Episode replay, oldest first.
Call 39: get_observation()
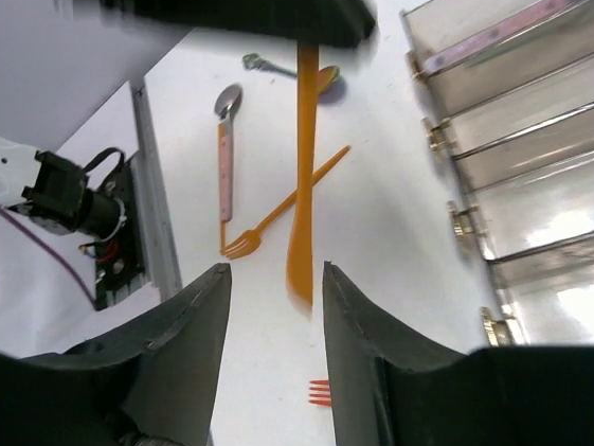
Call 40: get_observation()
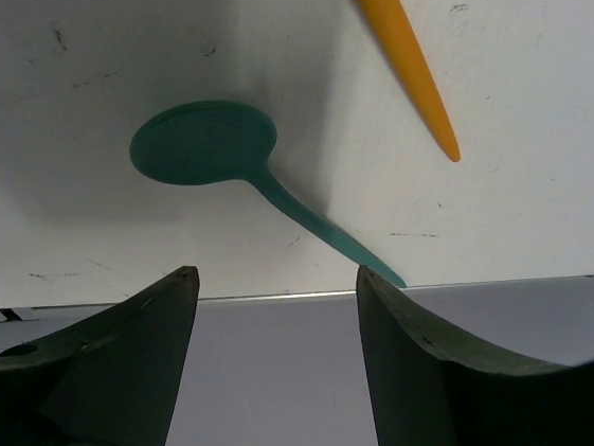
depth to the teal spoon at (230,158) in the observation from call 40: 13.5cm
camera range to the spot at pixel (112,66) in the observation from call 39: 73.5cm
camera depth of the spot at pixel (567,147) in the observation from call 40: 15.7cm
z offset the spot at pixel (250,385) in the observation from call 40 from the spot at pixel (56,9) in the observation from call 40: 18.4cm
